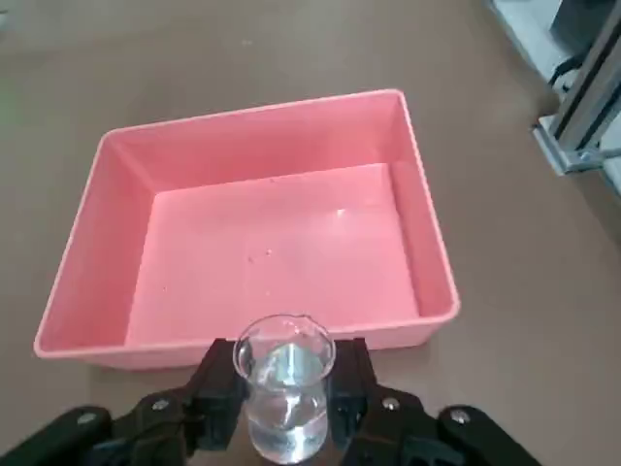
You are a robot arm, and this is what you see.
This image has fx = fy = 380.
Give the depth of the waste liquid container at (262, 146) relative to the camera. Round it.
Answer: 0.42 m
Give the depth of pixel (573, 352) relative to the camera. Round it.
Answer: 0.33 m
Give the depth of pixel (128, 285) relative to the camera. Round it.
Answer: 0.40 m
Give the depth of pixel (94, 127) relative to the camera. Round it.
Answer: 0.57 m
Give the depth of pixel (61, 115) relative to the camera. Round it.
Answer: 0.59 m
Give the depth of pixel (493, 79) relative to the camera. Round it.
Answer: 0.51 m
